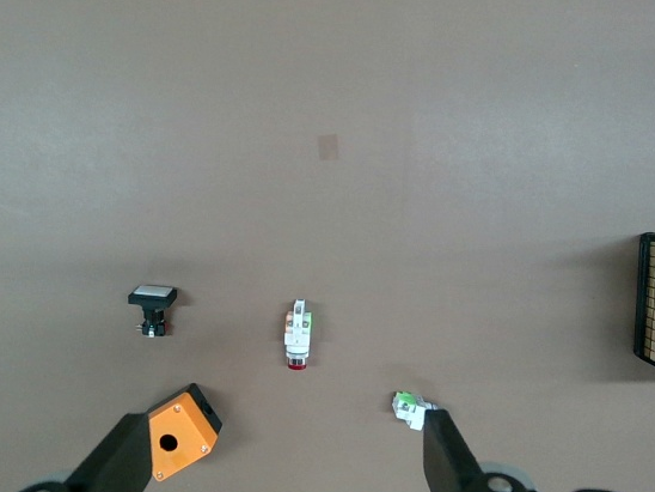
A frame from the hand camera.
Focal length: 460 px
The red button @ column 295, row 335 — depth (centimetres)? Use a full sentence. The picture puts the red button @ column 295, row 335 at a depth of 54.8 cm.
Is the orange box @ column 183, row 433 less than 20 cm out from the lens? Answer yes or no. No.
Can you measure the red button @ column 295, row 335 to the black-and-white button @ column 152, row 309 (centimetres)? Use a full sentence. Taking depth into account, the red button @ column 295, row 335 and the black-and-white button @ column 152, row 309 are 17.6 cm apart.
